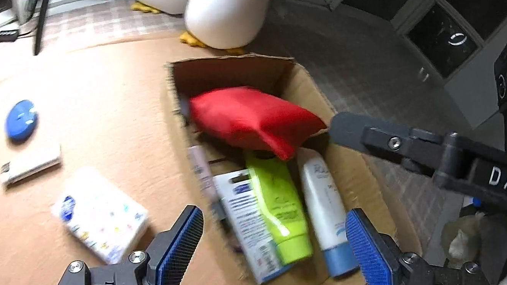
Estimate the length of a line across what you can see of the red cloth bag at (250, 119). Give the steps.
True size ~ 12.2 cm
Edge pixels: (192, 98), (304, 140)
Size in pixels = sqrt((304 - 192)**2 + (140 - 98)**2) = 120 px
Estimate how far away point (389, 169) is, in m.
0.379
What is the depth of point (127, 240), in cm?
14.2
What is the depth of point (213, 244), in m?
0.180
